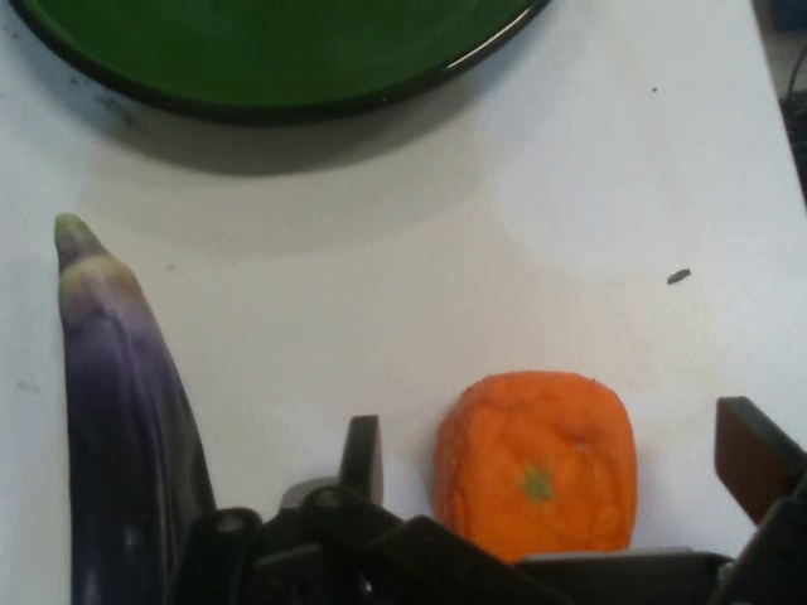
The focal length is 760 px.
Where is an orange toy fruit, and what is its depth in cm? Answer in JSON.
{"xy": [536, 460], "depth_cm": 19.9}
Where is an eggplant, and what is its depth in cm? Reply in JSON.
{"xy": [120, 430], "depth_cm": 21.3}
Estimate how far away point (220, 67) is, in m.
0.265
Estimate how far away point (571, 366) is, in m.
0.241
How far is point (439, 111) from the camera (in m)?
0.265
